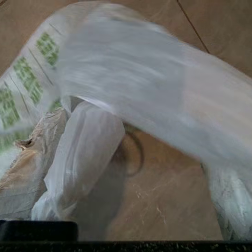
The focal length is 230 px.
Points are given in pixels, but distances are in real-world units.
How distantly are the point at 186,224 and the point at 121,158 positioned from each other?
237mm

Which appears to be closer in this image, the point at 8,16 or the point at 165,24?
the point at 8,16

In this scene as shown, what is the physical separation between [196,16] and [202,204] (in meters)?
0.391

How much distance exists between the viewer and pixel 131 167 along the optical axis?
44.4cm

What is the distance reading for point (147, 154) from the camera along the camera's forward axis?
1.467 ft

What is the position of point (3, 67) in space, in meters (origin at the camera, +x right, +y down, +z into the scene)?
(-0.192, -0.092, 0.341)

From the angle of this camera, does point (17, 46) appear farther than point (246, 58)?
No

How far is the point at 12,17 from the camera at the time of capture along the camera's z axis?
33.0 centimetres

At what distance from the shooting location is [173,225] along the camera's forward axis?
0.512 m

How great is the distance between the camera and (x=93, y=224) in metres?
0.451

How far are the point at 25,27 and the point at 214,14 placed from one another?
33.1 cm

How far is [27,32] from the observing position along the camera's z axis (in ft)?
1.114

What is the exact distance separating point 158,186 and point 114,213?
0.347 ft

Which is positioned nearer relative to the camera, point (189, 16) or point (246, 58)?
point (189, 16)

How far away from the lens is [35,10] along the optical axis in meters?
0.337

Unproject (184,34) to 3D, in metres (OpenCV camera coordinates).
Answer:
(0.104, -0.163, 0.412)

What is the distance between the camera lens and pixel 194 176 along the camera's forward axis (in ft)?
1.619
